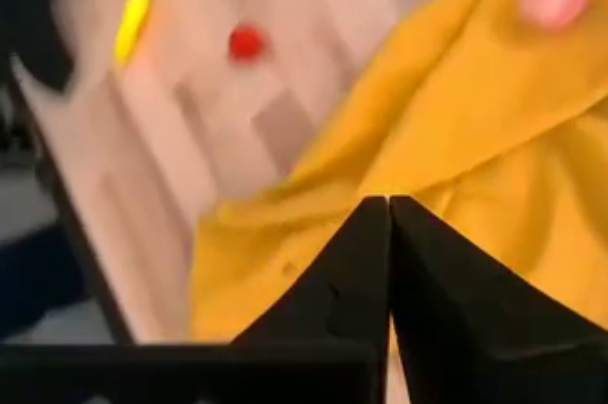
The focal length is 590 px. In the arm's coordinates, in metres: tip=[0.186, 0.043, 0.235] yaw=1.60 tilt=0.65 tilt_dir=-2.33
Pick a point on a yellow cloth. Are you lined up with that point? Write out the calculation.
Yellow cloth: pixel (537, 130)
Where the gripper would land if lowered straight down: (566, 186)
Gap right in the image ≈ -0.012 m
Gap up in the image ≈ 0.030 m
Image right, in the arm's axes = (cos(yaw), sin(yaw)) = (cos(1.60), sin(1.60)) = (-0.029, 1.000)
Image up, in the arm's axes = (-sin(yaw), cos(yaw)) = (-1.000, -0.029)
Move = gap right · image right + gap up · image up = -0.012 · (-0.029, 1.000) + 0.030 · (-1.000, -0.029) = (-0.030, -0.013) m
New position = tip + move = (0.186, 0.043) + (-0.030, -0.013) = (0.156, 0.030) m
Length of the move = √((-0.030)² + (-0.013)²) = 0.033 m
Lined up (within 0.02 m)? 0.033 ≥ 0.02, so no
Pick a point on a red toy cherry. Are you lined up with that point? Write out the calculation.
Red toy cherry: pixel (246, 39)
Where the gripper would land if lowered straight down: (566, 186)
Gap right in the image ≈ -0.207 m
Gap up in the image ≈ 0.100 m
Image right, in the arm's axes = (cos(yaw), sin(yaw)) = (cos(1.60), sin(1.60)) = (-0.029, 1.000)
Image up, in the arm's axes = (-sin(yaw), cos(yaw)) = (-1.000, -0.029)
Move = gap right · image right + gap up · image up = -0.207 · (-0.029, 1.000) + 0.100 · (-1.000, -0.029) = (-0.094, -0.210) m
New position = tip + move = (0.186, 0.043) + (-0.094, -0.210) = (0.092, -0.167) m
Length of the move = √((-0.094)² + (-0.210)²) = 0.230 m
Lined up (within 0.02 m)? 0.230 ≥ 0.02, so no
